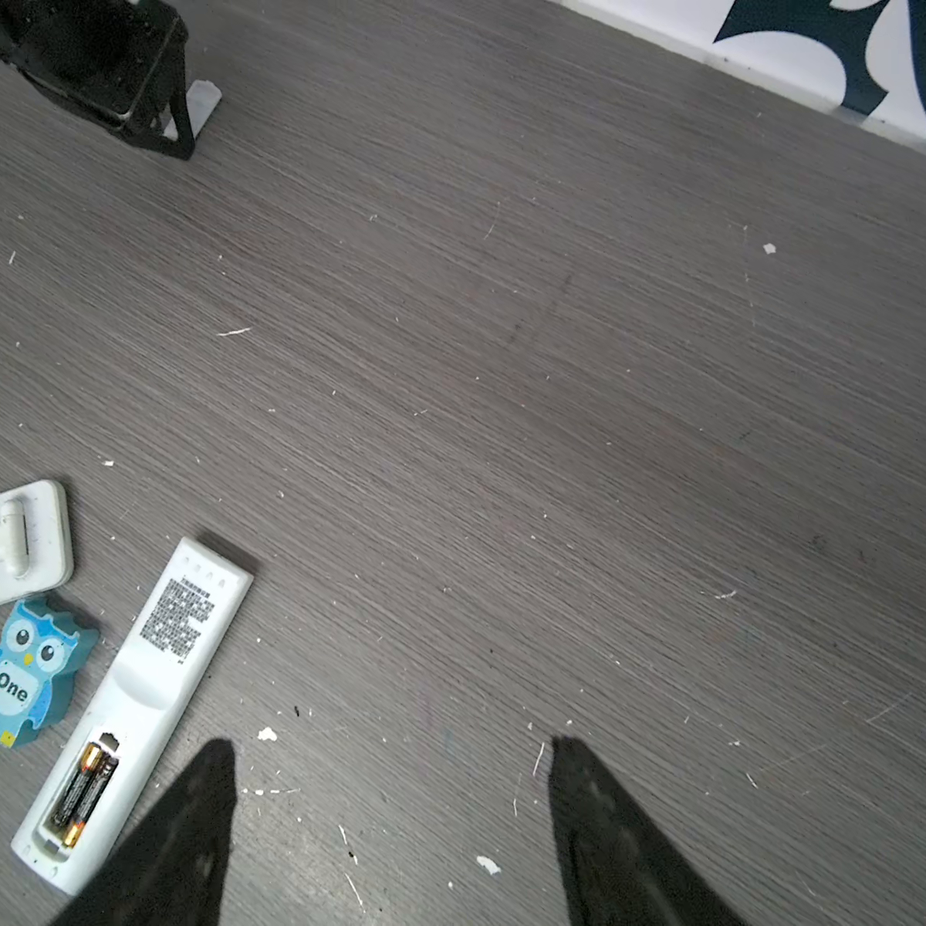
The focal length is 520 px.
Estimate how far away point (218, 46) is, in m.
0.41
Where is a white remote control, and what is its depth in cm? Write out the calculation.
Location: (77, 815)
Opposite edges: (93, 696), (169, 739)
Size in pixels = sqrt((169 - 93)^2 + (739 - 696)^2) = 87 px
Real size: about 4.9 cm
Distance from the camera = focal length * real size / size in pixels = 520 * 4.9 / 87 = 29.3 cm
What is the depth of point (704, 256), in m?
0.34
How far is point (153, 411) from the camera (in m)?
0.35
